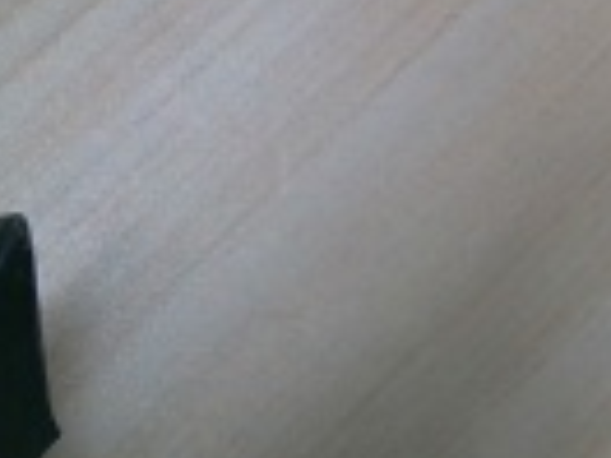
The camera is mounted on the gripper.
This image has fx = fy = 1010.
The distance between the lens and point (201, 127) is 126 mm.
Point (492, 159) lies at roughly 130 mm from the camera.
The z-distance from the camera to point (585, 233) is 129 mm.
Point (497, 247) has a depth from the camera of 128 mm.
From point (497, 247) to point (205, 400) it is 41 mm.
In camera coordinates, point (205, 400) has a depth of 119 mm.
